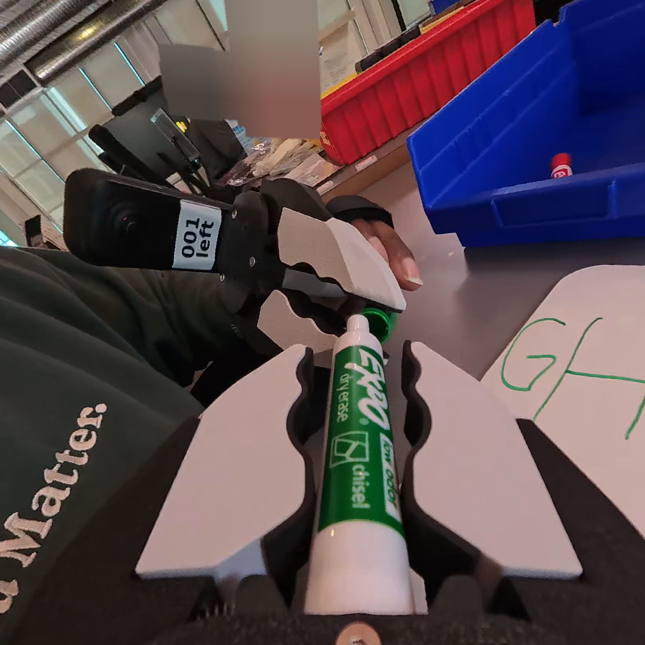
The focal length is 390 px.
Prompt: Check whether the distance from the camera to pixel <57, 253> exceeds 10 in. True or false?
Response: True.

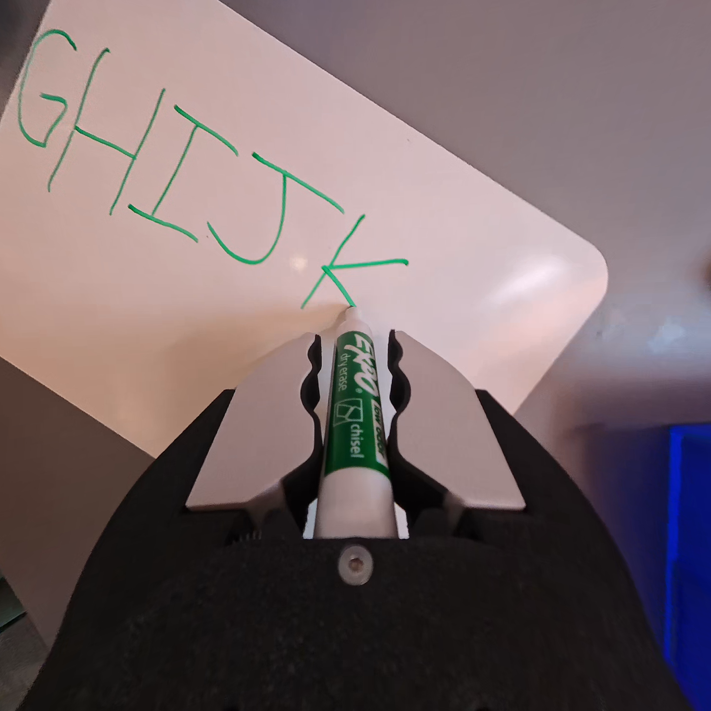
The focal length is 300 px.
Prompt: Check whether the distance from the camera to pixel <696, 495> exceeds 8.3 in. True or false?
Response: False.

